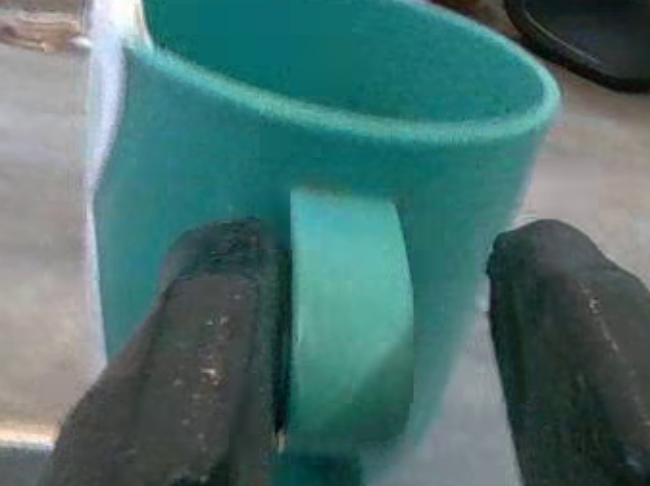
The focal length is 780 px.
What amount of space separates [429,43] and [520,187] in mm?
59

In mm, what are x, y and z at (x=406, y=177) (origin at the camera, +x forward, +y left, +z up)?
(105, -11, 9)

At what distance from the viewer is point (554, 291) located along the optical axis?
79mm

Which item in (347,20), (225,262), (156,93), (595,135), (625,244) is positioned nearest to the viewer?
(225,262)

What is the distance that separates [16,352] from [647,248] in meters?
0.231

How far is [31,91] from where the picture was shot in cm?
31.7

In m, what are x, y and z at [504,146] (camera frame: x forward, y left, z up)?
(0.113, -0.026, 0.014)

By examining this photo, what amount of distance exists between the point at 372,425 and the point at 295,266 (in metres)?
0.021

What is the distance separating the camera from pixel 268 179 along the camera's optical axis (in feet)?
0.349

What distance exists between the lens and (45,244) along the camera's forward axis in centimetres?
23.1

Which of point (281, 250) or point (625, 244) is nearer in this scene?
point (281, 250)

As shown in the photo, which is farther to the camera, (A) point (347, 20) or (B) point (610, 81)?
(B) point (610, 81)

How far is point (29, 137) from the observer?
285mm

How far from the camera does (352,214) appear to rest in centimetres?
10.2

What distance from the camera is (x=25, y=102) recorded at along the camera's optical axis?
30.7 cm

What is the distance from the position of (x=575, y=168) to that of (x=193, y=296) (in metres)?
0.313

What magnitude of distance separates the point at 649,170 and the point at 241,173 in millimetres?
318

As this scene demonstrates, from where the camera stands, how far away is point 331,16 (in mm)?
180

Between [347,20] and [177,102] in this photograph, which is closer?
[177,102]

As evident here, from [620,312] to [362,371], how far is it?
2.9 cm

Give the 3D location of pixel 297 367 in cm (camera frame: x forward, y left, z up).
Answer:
(8.5, 0.3, -1.4)

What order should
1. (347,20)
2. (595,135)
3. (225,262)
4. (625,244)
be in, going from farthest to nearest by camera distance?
(595,135), (625,244), (347,20), (225,262)

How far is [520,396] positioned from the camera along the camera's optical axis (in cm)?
9.0
